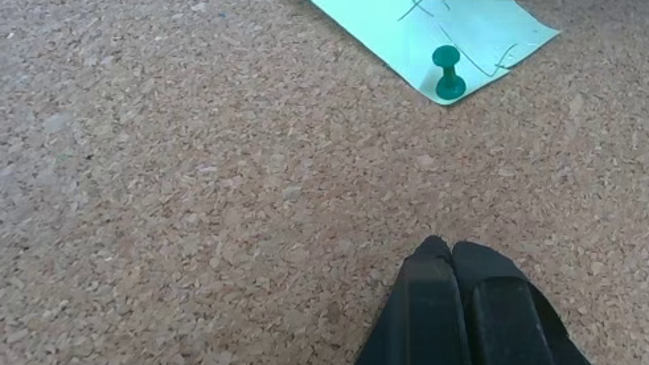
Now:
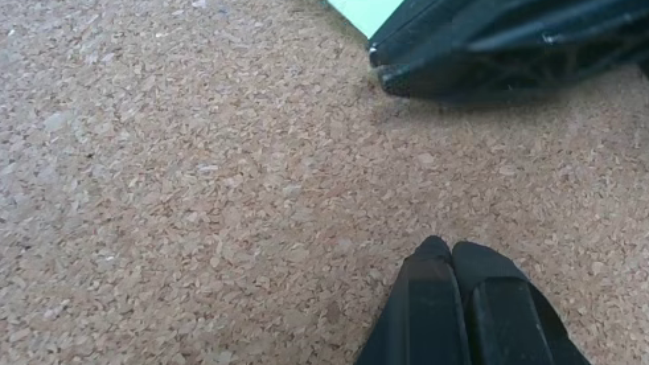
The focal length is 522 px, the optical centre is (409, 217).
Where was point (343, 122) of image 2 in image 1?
[342, 124]
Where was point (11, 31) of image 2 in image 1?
[10, 34]
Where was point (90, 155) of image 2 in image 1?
[89, 156]
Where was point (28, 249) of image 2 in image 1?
[26, 250]
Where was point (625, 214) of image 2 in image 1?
[624, 215]
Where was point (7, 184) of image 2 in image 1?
[5, 185]
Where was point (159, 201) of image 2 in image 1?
[158, 202]
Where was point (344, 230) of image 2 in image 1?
[344, 231]
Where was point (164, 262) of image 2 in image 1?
[163, 263]
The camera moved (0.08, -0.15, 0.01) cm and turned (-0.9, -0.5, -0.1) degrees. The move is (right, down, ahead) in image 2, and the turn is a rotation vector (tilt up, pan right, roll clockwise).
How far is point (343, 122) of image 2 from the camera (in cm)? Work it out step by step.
In image 1: (342, 124)
Lens distortion: small
Without the rotation = (342, 124) rotated by (0.9, 0.5, 0.1) degrees = (347, 116)
Parallax in y = 116 - 122 = -6 px, too small to triangulate
Depth ≈ 12.6 cm
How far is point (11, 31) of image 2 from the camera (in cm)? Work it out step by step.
In image 1: (10, 34)
Lens distortion: too large to triangulate
Depth ≈ 13.6 cm
